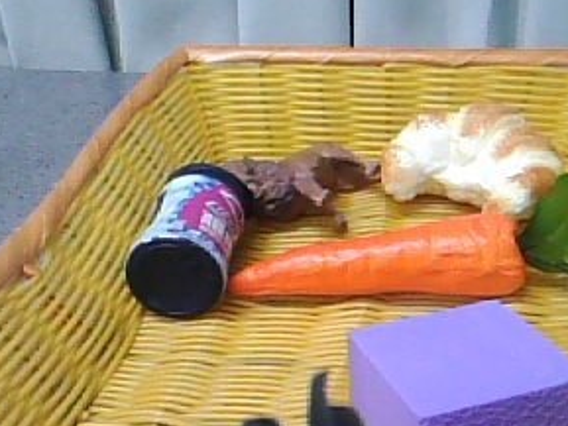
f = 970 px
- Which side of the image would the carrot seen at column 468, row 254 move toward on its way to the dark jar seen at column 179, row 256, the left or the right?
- left
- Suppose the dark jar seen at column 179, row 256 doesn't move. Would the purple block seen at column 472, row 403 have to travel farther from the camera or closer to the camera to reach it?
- farther
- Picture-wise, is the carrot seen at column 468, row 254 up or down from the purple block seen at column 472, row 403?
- up
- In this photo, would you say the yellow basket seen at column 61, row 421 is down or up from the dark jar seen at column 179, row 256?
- down
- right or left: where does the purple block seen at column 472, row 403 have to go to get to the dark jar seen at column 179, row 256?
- left
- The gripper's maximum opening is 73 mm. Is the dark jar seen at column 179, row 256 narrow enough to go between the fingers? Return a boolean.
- true
